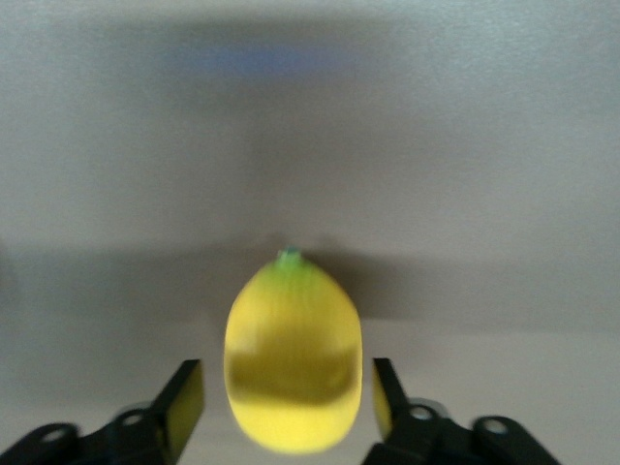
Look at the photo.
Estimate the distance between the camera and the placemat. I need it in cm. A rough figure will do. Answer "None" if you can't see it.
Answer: None
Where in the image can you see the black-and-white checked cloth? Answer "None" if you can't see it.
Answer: None
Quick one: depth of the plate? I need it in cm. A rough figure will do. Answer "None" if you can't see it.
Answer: None
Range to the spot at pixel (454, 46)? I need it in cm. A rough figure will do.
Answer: That's 15 centimetres.
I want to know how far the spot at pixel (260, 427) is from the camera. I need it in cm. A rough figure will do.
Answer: Roughly 16 centimetres.
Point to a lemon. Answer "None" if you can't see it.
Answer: (293, 357)
